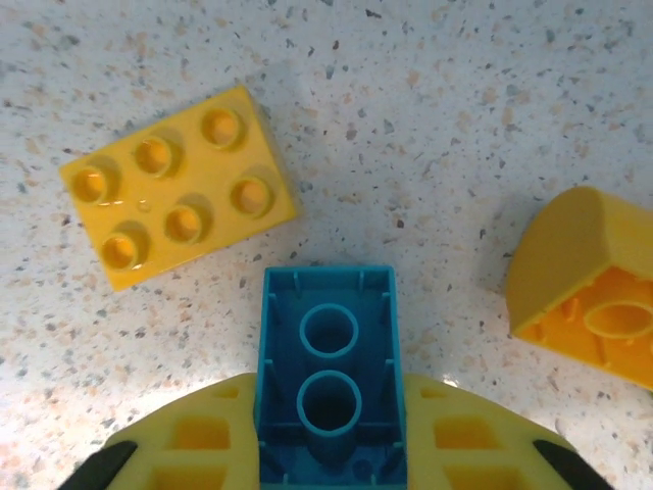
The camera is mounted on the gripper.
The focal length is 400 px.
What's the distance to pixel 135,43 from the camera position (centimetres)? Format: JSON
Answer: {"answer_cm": 10.6}
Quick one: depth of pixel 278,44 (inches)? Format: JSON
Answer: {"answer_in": 4.1}
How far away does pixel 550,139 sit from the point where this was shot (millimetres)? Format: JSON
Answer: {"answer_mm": 103}
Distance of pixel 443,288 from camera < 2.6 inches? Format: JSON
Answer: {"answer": false}
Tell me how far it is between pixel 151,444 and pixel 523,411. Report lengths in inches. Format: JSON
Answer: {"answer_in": 3.8}
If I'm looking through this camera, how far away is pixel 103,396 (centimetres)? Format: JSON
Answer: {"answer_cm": 11.7}
